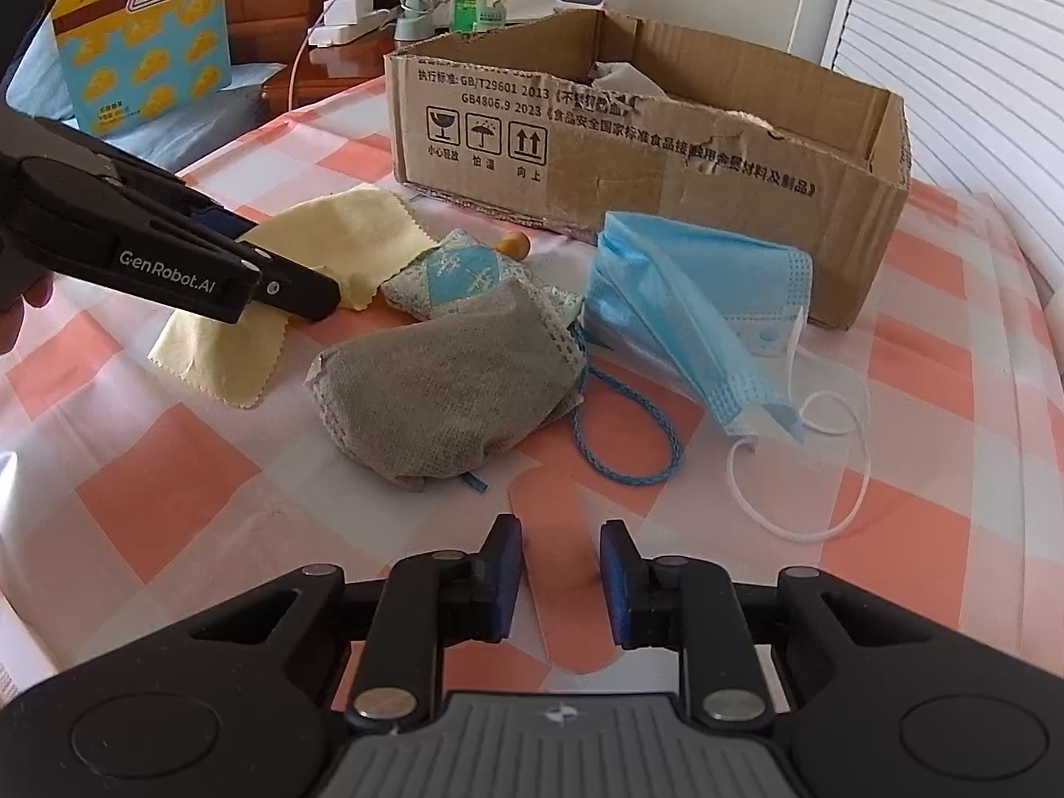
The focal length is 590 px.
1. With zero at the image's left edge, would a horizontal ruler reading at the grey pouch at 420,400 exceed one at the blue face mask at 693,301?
no
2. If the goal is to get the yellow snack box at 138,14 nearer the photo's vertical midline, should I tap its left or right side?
left
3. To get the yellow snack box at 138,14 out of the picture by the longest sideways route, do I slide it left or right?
right
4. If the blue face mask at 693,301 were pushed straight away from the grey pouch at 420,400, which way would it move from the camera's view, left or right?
right
